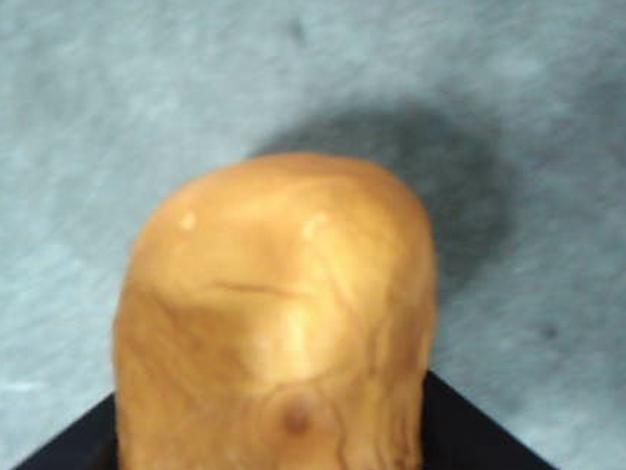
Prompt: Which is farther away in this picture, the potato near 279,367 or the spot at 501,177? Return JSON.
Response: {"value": "spot at 501,177"}

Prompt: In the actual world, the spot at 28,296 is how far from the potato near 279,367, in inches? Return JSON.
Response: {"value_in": 3.4}

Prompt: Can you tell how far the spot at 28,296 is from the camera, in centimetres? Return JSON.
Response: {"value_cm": 14.3}

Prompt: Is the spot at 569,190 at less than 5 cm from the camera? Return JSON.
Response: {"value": false}

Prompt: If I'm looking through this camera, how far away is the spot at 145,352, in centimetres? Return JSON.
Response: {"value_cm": 8.4}

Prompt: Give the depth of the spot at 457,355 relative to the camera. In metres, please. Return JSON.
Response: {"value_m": 0.129}

